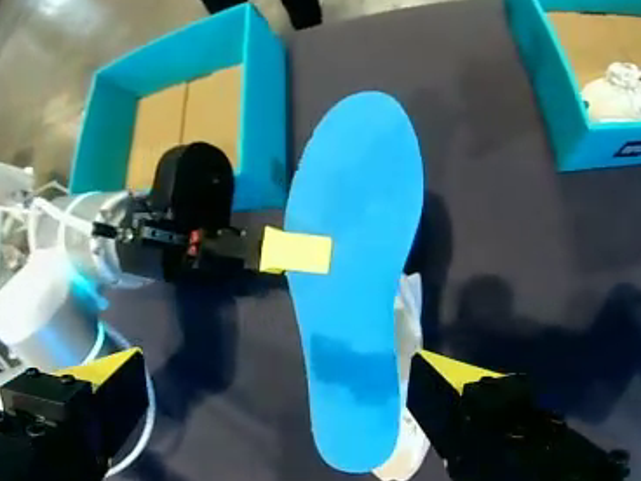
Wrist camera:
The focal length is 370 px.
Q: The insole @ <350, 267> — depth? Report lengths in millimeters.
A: The insole @ <350, 267> lies at roughly 213 millimeters from the camera.
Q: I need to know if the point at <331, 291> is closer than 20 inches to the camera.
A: yes
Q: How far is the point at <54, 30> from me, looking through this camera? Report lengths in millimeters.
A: Along the camera's viewing axis, the point at <54, 30> is 2577 millimeters out.
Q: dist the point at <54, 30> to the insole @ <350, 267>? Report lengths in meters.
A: distance from the point at <54, 30> to the insole @ <350, 267> is roughly 4.208 meters
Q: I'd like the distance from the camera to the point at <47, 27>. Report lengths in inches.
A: Relative to the camera, the point at <47, 27> sits at a depth of 105.4 inches.
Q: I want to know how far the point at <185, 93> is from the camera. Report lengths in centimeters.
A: The camera sees the point at <185, 93> at a depth of 65.8 centimeters.
